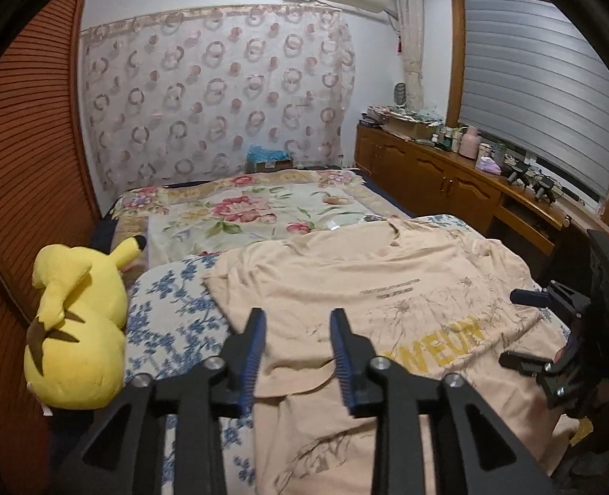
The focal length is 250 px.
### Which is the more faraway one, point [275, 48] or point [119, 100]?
point [275, 48]

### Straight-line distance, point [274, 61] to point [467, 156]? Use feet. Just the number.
5.4

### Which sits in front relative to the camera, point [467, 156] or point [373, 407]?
point [373, 407]

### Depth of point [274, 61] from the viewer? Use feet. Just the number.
5.2

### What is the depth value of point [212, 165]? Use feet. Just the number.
6.2

